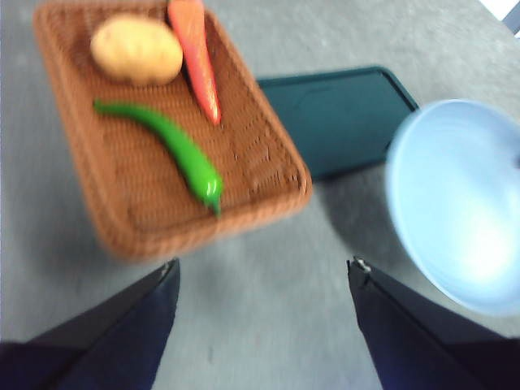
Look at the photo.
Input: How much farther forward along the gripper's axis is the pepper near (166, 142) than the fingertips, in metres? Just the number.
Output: 0.257
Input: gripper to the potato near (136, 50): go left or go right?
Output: left
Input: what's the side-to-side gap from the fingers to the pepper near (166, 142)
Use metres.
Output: 0.099 left
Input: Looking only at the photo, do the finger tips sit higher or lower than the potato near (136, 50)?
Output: lower
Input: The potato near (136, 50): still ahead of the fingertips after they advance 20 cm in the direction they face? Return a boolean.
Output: true
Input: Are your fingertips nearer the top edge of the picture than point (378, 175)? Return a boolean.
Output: false
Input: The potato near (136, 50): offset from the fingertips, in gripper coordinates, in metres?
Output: 0.131 left; 0.077 up; 0.297 forward
